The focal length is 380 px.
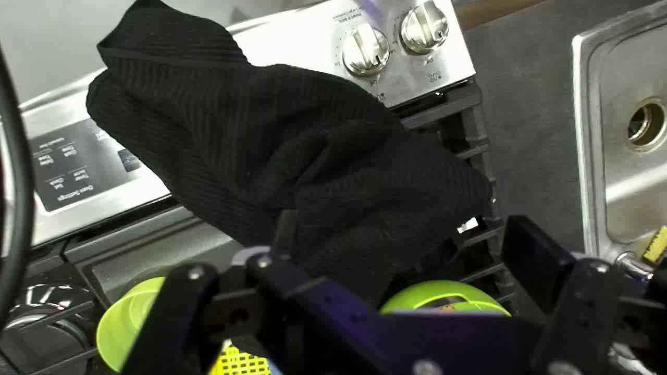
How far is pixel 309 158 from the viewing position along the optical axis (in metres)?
0.393

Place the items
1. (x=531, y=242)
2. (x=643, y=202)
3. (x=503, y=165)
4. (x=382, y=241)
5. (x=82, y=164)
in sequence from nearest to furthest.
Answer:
(x=531, y=242) < (x=382, y=241) < (x=82, y=164) < (x=503, y=165) < (x=643, y=202)

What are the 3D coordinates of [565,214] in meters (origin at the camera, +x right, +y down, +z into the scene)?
(0.400, 0.047, 0.662)

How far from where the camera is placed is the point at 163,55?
37.7 centimetres

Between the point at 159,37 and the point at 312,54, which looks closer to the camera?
the point at 159,37

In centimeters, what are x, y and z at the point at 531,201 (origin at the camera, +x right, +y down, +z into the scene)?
(33.0, 2.2, 63.7)

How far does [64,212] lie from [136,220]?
2.84 inches

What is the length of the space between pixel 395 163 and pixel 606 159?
641 mm

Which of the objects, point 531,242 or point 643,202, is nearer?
point 531,242

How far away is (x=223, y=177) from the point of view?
15.25 inches

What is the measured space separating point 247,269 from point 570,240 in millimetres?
729

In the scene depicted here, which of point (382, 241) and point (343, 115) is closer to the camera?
point (382, 241)

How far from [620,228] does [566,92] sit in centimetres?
33.0

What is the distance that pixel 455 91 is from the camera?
0.458 meters

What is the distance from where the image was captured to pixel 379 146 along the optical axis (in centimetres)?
40.2

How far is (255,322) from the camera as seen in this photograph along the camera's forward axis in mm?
116

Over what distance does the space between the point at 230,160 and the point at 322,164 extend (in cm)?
9.5

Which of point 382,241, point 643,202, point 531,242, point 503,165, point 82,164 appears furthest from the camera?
point 643,202

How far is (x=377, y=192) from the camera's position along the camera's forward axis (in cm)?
38.4

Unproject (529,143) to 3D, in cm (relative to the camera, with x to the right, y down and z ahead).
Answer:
(30.9, -7.0, 60.3)

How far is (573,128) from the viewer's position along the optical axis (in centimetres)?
61.4

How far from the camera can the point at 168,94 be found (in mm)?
379

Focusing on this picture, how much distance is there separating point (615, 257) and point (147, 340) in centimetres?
85.6
